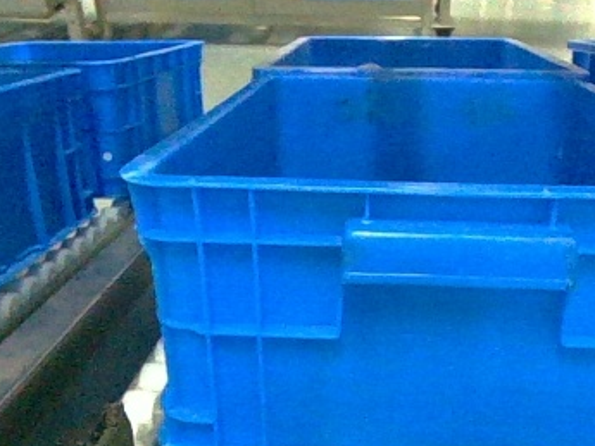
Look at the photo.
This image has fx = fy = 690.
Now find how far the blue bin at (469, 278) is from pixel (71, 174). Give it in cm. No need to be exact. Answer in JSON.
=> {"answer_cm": 56}
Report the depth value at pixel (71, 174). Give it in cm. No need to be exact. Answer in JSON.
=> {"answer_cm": 76}
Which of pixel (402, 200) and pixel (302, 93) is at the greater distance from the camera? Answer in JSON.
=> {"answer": "pixel (302, 93)"}
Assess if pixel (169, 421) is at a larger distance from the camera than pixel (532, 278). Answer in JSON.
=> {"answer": true}
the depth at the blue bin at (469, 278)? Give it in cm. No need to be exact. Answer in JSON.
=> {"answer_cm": 30}
